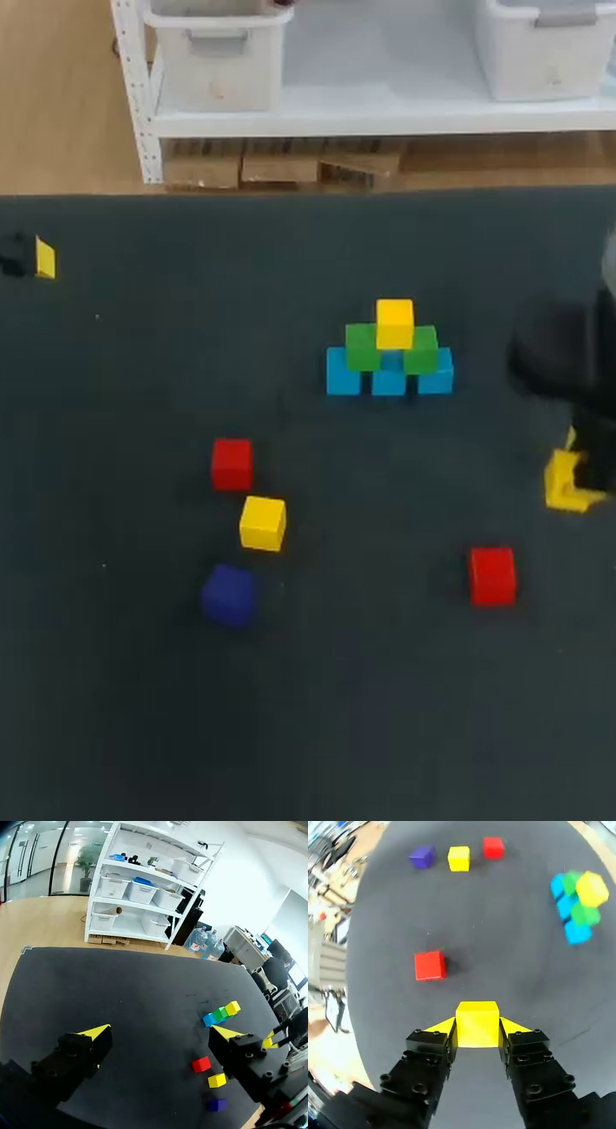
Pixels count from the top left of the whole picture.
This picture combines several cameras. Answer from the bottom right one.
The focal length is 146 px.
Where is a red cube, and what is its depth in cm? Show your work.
Position in the image: (430, 966)
Endpoints: (429, 951), (431, 981)
Apparent size = sqrt((431 - 429)^2 + (981 - 951)^2) = 30 px
True size ≈ 3.3 cm
Distance = focal length * true size / apparent size = 146 * 3.3 / 30 = 16.1 cm
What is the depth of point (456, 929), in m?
0.189
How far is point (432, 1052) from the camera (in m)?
0.068
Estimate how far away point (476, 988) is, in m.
0.183
